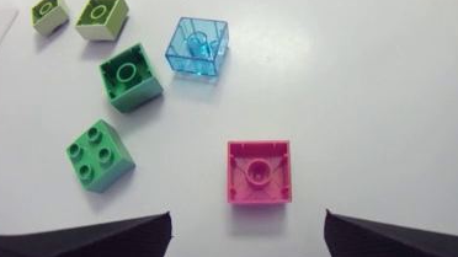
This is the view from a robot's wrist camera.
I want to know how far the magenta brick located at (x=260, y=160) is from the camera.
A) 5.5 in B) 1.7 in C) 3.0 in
A
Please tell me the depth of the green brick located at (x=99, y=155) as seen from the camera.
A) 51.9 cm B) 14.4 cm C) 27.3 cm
B
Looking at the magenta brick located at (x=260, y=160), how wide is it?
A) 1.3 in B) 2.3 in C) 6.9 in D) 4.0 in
A
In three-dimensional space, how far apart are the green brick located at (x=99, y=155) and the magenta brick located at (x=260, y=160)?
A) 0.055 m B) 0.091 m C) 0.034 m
B
